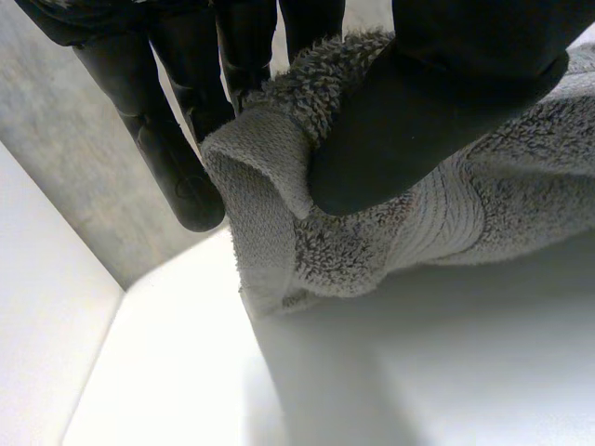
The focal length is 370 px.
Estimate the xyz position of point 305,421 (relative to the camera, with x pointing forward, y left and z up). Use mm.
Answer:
(242, -5, -130)

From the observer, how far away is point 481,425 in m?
0.19

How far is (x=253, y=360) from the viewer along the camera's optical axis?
12.81 inches

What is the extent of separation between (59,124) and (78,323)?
1.055 feet

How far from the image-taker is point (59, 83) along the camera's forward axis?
1.856 ft

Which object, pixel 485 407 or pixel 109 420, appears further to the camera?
pixel 109 420

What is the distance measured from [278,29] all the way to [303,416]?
23.76 inches

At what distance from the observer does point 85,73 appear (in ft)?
1.87

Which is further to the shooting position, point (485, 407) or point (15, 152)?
point (15, 152)

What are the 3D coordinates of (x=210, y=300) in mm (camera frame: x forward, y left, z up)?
(469, 113, -96)

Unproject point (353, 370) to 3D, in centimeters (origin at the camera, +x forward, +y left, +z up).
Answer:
(25.8, -3.9, -10.2)

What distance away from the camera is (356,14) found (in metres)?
0.65

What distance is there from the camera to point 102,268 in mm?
634

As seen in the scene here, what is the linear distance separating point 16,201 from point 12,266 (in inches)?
4.79

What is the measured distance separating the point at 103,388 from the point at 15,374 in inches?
3.38

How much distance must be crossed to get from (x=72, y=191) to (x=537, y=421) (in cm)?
68.1

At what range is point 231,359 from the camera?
344 millimetres

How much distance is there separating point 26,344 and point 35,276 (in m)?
0.10

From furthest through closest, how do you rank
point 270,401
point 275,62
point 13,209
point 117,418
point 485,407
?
point 275,62, point 13,209, point 117,418, point 270,401, point 485,407

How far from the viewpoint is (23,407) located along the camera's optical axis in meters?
0.35

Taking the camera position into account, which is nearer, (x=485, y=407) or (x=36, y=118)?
(x=485, y=407)

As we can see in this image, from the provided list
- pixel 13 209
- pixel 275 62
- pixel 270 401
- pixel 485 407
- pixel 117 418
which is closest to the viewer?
pixel 485 407

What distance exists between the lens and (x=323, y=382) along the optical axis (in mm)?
262
